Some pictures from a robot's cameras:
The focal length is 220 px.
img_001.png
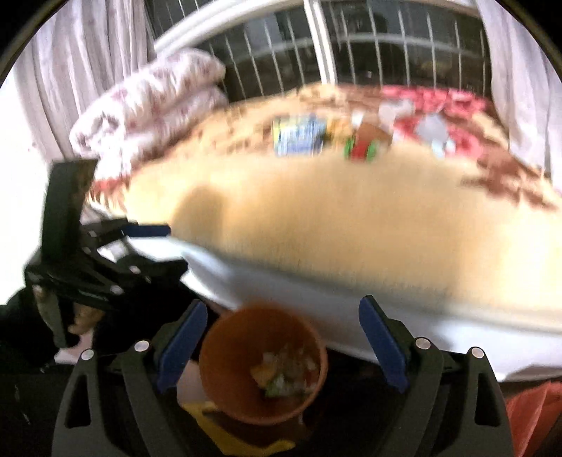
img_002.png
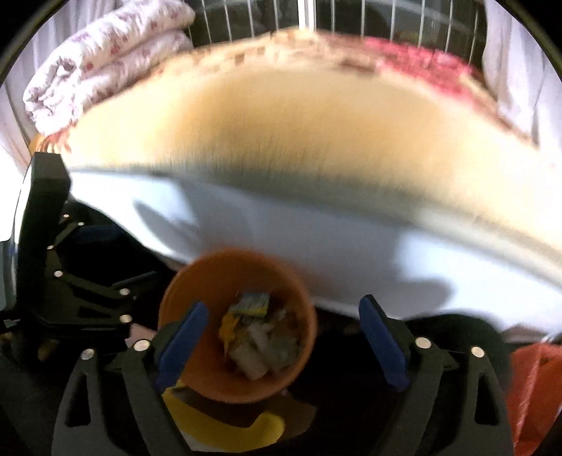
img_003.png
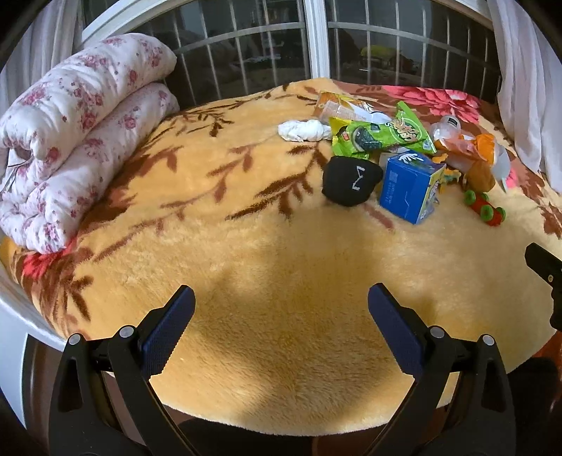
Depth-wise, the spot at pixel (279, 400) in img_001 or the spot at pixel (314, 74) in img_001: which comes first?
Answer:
the spot at pixel (279, 400) in img_001
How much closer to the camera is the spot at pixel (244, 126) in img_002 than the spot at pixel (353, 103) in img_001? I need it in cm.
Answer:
34.1 centimeters
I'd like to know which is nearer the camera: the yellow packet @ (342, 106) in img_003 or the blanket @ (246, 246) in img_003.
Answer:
the blanket
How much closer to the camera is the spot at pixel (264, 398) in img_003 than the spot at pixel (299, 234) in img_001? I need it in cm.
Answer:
9.3 centimeters
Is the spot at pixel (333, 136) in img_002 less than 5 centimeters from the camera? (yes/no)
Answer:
no
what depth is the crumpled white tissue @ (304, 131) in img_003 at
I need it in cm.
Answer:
roughly 28.5 centimeters
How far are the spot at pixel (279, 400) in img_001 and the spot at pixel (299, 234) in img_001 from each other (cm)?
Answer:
roughly 46.1 centimeters
